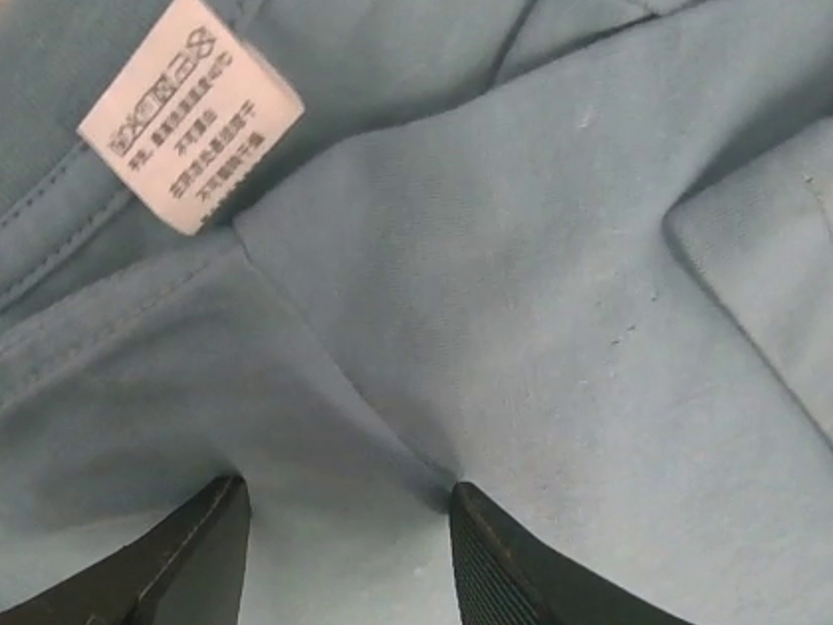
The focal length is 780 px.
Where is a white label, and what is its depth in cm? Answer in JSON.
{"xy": [195, 108], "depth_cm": 10.7}
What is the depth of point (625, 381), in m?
0.146
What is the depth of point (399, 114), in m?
0.117
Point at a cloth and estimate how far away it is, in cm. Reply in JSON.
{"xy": [512, 272], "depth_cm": 13.0}
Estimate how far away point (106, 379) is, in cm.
12.8
